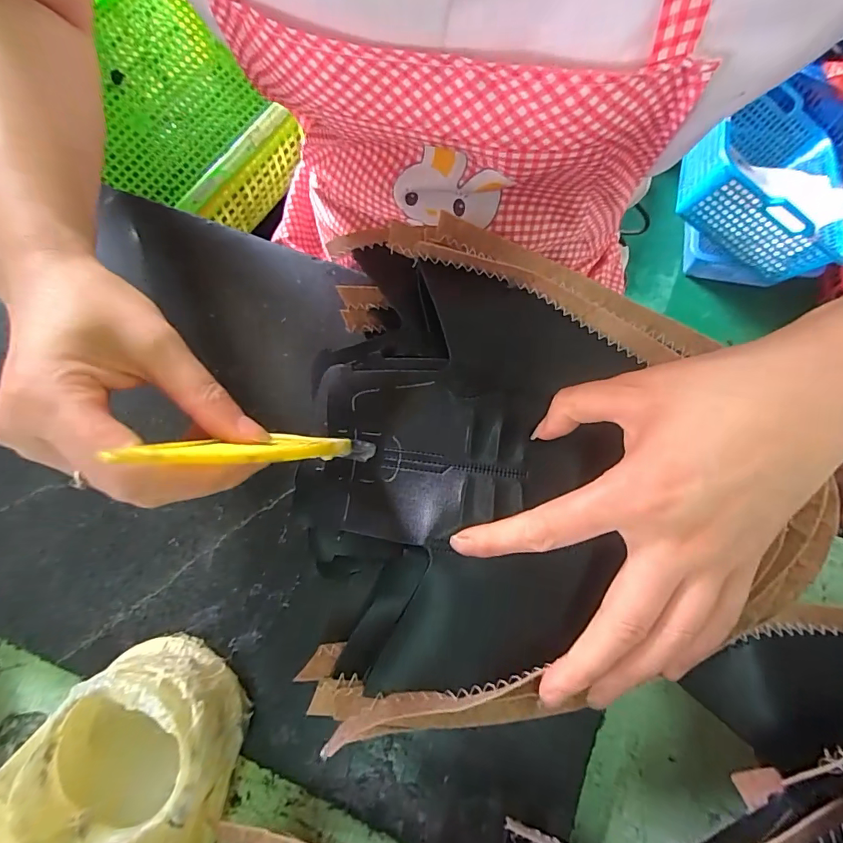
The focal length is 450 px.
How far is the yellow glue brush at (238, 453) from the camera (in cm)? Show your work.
Opposite edges: (99, 455), (373, 445)
Physical size parallel to the image plane ≈ 12.4 cm
Size in pixels = sqrt((373 - 99)^2 + (455 - 445)^2) = 274 px
Depth = focal length * physical size / size in pixels = 450 * 12.4 / 274 = 20.4 cm
